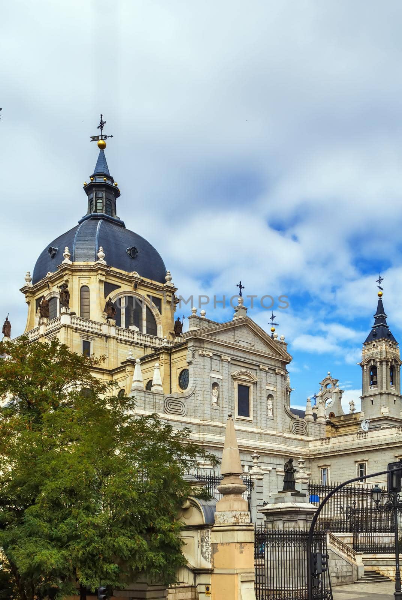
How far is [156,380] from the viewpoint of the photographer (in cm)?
4744

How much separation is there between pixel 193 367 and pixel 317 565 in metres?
29.9

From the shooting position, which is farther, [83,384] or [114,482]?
[83,384]

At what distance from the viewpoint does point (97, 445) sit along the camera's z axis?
2328cm

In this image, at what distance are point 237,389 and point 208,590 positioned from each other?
3193cm

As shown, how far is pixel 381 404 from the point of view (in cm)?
7212

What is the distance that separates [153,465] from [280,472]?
33077 millimetres

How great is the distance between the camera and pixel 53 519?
21531 mm

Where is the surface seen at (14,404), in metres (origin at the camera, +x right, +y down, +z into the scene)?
(-7.30, 4.06, 29.06)

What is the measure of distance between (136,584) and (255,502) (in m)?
19.9

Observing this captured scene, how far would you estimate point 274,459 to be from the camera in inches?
2133

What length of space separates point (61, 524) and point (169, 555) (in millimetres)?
3386

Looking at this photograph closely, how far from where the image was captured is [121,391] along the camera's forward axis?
52219mm

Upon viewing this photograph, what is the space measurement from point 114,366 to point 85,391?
1024 inches

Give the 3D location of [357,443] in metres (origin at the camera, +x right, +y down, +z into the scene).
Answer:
(11.27, 10.28, 53.41)

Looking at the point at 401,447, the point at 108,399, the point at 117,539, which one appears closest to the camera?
the point at 117,539

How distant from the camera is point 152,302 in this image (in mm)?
69438

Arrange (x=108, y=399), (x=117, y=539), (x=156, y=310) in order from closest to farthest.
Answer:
(x=117, y=539), (x=108, y=399), (x=156, y=310)

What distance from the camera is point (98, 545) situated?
20875 mm

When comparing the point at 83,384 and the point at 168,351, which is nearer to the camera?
the point at 83,384

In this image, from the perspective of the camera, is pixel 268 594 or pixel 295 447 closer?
pixel 268 594

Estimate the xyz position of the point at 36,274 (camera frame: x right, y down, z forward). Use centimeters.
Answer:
(-1564, -241, 7094)

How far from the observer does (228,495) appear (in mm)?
22172
